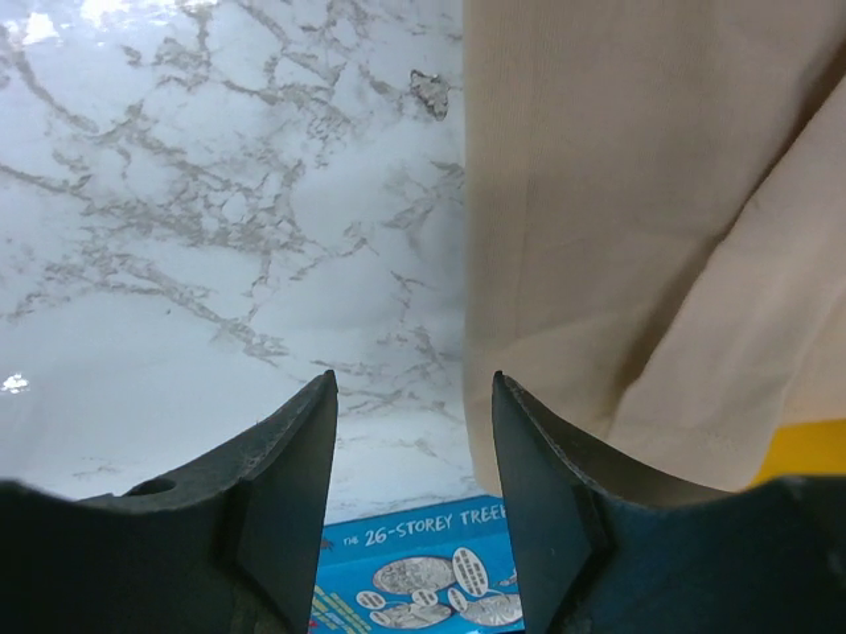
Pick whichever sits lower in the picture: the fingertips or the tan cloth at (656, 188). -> the fingertips
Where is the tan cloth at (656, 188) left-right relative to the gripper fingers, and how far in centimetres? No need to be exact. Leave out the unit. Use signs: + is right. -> 7
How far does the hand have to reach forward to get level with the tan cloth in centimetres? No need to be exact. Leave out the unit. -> 4
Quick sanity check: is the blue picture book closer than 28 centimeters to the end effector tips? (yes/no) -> yes
